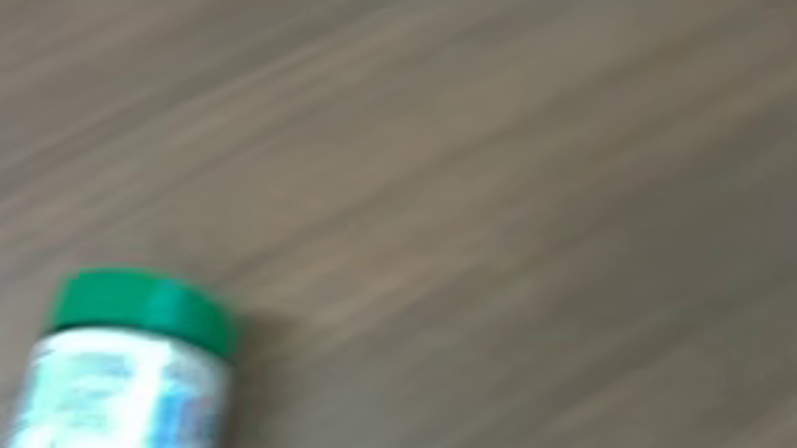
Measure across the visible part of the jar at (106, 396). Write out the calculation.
Physical size ≈ 6.5 cm
Edges: (29, 377), (218, 424)
Apparent size = √((218 - 29)² + (424 - 377)²) = 195 px
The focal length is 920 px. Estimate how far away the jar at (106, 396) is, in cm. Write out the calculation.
Distance = focal length · physical size / apparent size = 920 · 6.5 / 195 = 30.7 cm
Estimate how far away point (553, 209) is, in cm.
42.1
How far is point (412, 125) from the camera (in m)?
0.438
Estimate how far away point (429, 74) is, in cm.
45.0
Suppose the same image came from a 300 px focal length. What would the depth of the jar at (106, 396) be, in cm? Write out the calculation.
Distance = focal length · physical size / apparent size = 300 · 6.5 / 195 = 10.0 cm
